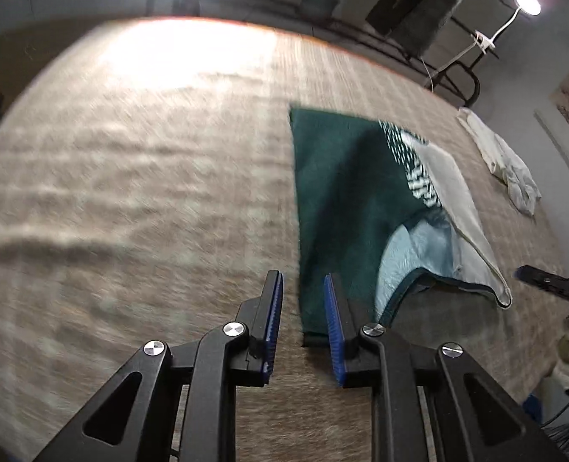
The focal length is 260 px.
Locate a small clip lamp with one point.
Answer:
[528, 3]

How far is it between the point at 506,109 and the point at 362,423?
164.5cm

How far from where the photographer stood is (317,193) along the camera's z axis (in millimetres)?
206

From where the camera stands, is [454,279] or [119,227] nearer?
[119,227]

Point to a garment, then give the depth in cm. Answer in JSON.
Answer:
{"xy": [343, 209], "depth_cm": 20.3}

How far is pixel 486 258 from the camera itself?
237 mm

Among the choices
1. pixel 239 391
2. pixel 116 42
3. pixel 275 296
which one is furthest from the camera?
pixel 116 42

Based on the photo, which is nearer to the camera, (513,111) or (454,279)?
(454,279)

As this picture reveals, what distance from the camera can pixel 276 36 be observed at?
1.169ft

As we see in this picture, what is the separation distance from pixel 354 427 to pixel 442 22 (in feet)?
3.31

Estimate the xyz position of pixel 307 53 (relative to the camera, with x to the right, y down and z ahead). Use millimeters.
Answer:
(33, -287, 350)

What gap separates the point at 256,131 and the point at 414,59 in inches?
47.93

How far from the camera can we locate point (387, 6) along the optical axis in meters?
0.68

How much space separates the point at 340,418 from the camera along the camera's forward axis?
0.455 ft

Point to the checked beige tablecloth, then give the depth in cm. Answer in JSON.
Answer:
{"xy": [131, 179], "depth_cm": 17.5}

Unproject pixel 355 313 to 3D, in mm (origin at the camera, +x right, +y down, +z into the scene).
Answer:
(25, 30, 89)

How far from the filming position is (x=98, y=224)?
0.15m

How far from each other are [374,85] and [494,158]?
28.3cm

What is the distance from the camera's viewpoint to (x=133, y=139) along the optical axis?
0.625 ft

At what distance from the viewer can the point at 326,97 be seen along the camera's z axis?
29.3cm
